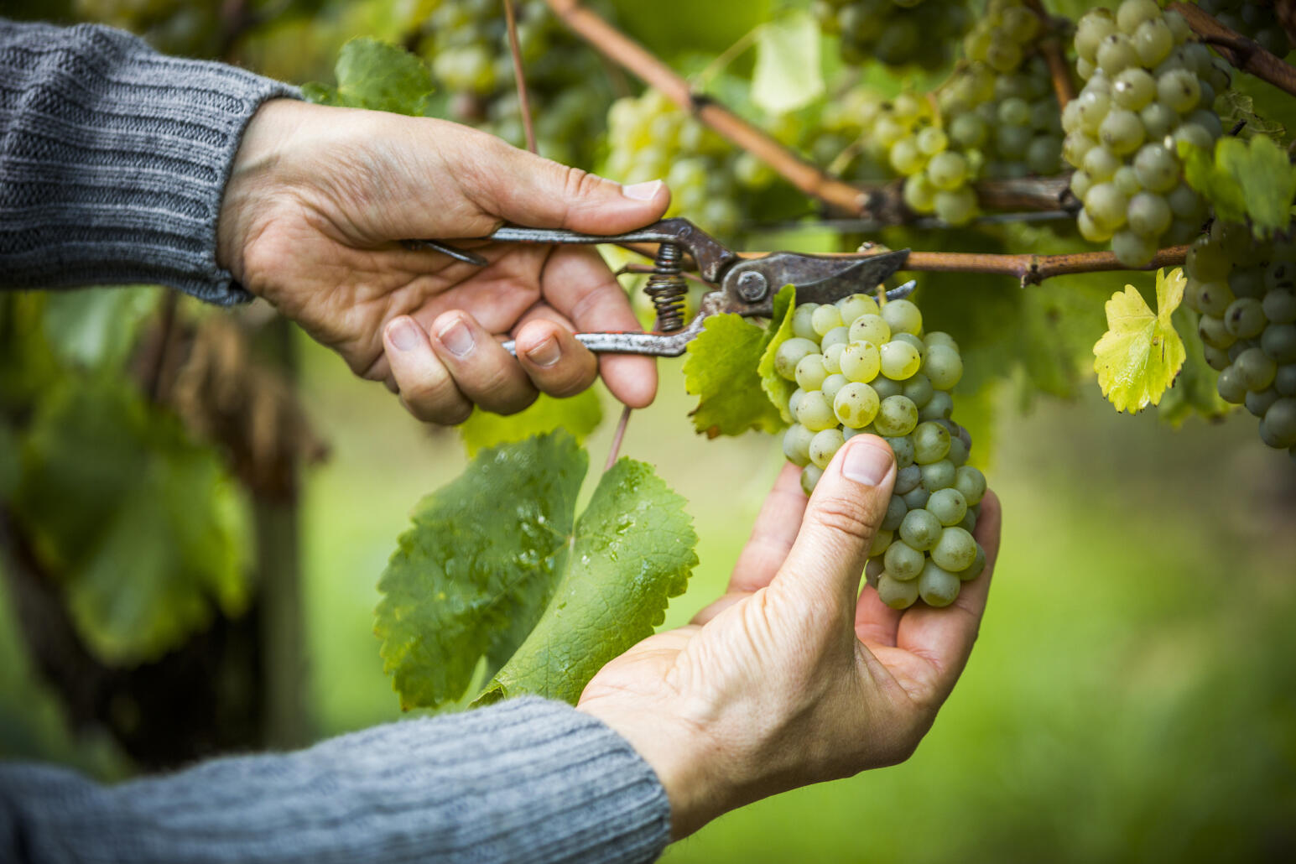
(1) how far away is the large green leaf at column 521, row 569 from the spot at column 724, row 220
Options: 67mm | 195mm | 114mm
Solution: 195mm
(2) What distance separates the coiled metal spring at column 668, row 288 from the camera?
Options: 241mm | 476mm | 670mm | 339mm
Solution: 476mm
(3) Distance of the pruning shears at column 717, row 273 from the lens?
Options: 140mm | 77mm | 254mm | 461mm
Solution: 461mm
(4) Depth check: which is nearer the camera, the large green leaf at column 521, row 569 or the bunch of green grapes at column 908, row 416?
Options: the bunch of green grapes | the large green leaf
Solution: the bunch of green grapes
(5) Find the depth of the spot at column 302, row 187.
Options: 509mm | 1059mm
Solution: 509mm
